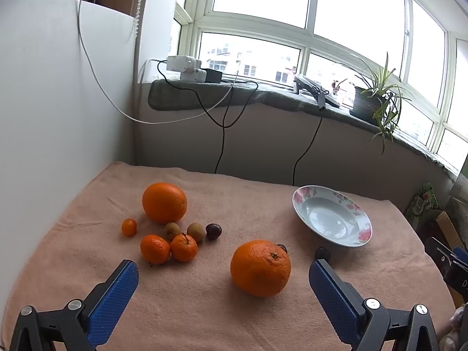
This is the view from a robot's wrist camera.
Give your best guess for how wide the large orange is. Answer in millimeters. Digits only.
72
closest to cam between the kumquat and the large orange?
large orange
